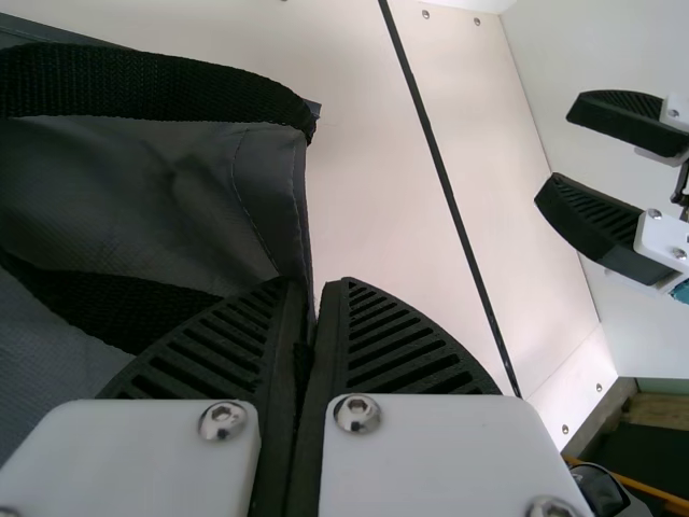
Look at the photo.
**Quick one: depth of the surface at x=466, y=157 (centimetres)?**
62 cm from the camera.

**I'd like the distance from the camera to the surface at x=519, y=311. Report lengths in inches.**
Maybe 25 in.

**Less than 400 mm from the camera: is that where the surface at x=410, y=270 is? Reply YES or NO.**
NO.

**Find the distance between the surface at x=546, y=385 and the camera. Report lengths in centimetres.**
63 cm.

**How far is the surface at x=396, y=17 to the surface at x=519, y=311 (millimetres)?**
Just about 460 mm.

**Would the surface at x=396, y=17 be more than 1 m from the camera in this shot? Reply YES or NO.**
NO.

